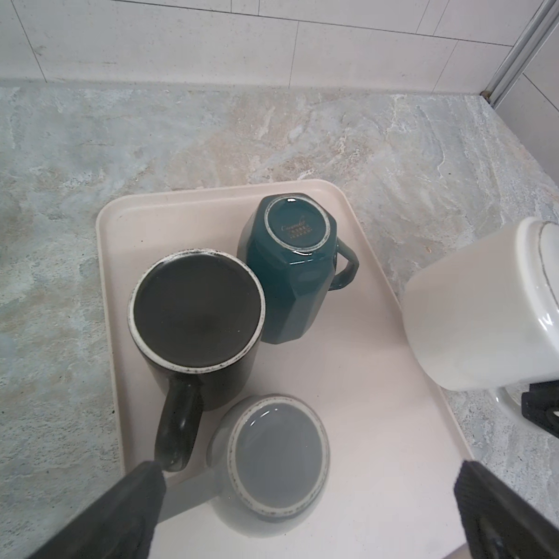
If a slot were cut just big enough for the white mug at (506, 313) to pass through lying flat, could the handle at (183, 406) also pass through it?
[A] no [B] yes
B
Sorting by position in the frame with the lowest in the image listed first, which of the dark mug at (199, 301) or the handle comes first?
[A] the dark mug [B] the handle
B
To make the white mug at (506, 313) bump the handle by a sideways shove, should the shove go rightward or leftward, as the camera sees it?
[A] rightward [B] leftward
B
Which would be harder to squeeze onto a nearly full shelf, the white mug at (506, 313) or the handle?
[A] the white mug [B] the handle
A
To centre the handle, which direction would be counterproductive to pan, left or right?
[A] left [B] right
B
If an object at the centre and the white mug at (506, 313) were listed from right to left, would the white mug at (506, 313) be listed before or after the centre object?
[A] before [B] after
A
